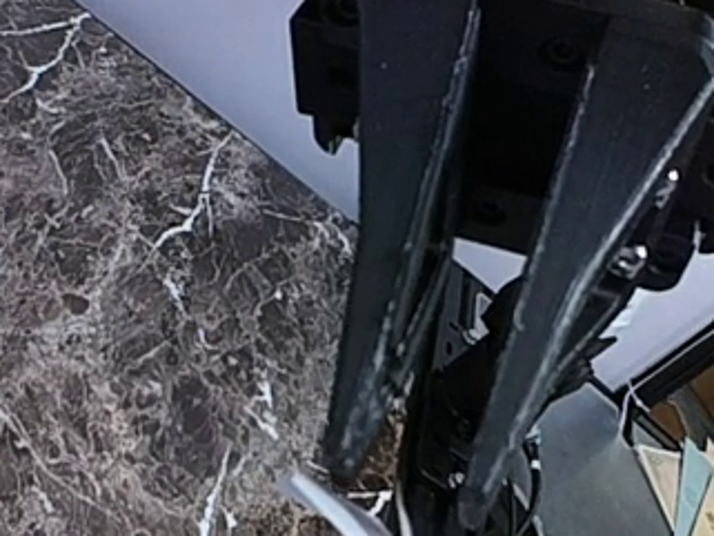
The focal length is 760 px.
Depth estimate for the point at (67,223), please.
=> The depth is 46.5 centimeters.
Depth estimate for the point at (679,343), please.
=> The depth is 78.4 centimeters.
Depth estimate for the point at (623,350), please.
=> The depth is 80.2 centimeters.
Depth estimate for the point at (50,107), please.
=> The depth is 52.3 centimeters.
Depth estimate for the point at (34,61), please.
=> The depth is 54.3 centimeters.
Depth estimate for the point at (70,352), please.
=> The depth is 40.3 centimeters.
